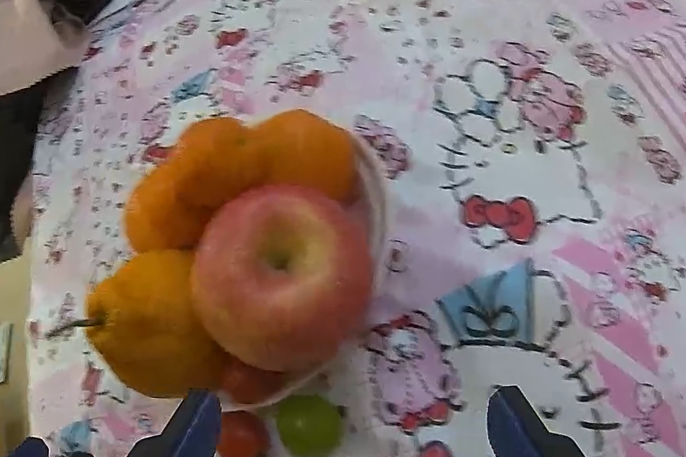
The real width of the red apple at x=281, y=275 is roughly 3.0 inches.
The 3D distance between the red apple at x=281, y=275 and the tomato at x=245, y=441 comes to 4.2 inches.
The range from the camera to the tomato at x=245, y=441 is 8.9 inches.
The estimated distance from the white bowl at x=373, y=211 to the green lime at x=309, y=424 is 4.7 inches.
